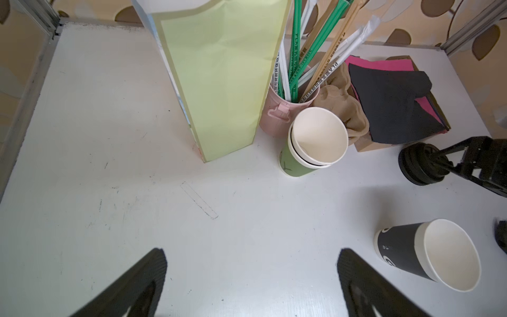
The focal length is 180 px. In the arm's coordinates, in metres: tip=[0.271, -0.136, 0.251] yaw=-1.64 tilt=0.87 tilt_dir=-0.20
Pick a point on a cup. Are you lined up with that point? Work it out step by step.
Cup: at (432, 249)
Going straight down, the gripper lands at: (229, 244)
Gap right in the picture: about 0.325 m
Gap up in the picture: about -0.007 m
Picture right, in the arm's axes = (cos(yaw), sin(yaw)) = (cos(-1.64), sin(-1.64)) = (-0.069, -0.998)
Picture up, in the arm's axes = (-sin(yaw), cos(yaw)) = (0.998, -0.069)
Move = gap right * picture right + gap up * picture up = 0.325 * (-0.069, -0.998) + (-0.007) * (0.998, -0.069) = (-0.029, -0.324) m
New position = tip + move = (0.271, -0.136) + (-0.029, -0.324) = (0.242, -0.460) m
Length of the move = sqrt((-0.029)^2 + (-0.324)^2) = 0.325 m
Lined up (within 0.02 m)? 0.325 >= 0.02, so no
